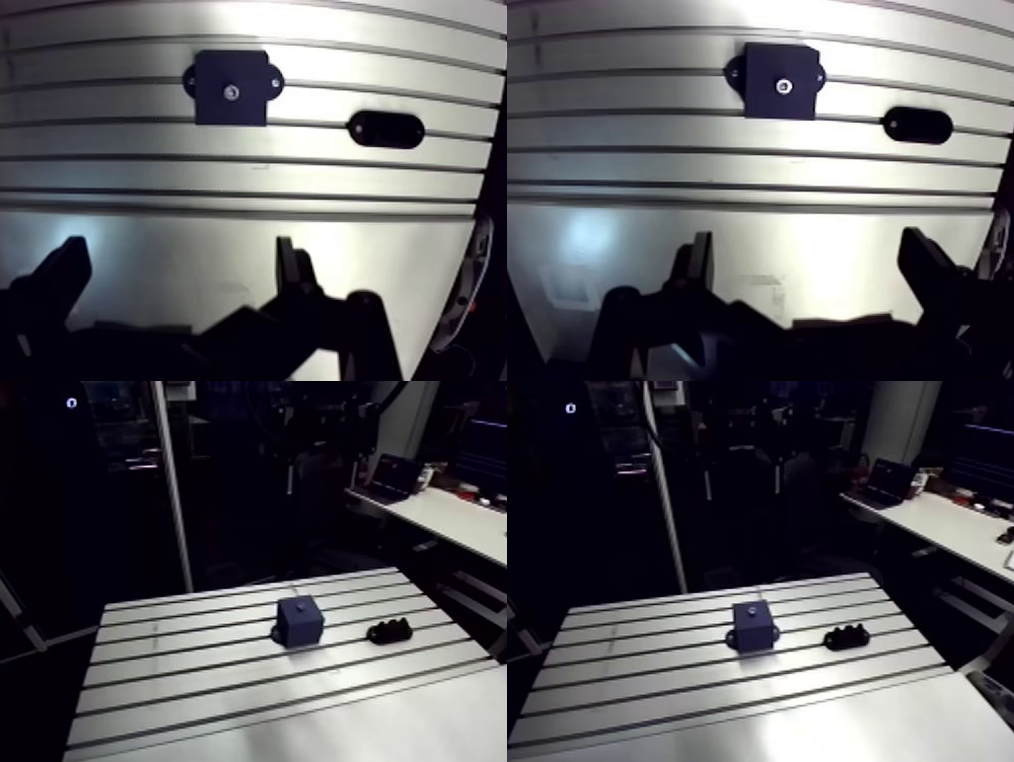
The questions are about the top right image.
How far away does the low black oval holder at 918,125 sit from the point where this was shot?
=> 46.1 centimeters
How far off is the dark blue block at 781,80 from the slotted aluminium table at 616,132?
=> 22.4 centimeters
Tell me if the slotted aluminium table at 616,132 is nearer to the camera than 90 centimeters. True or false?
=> true
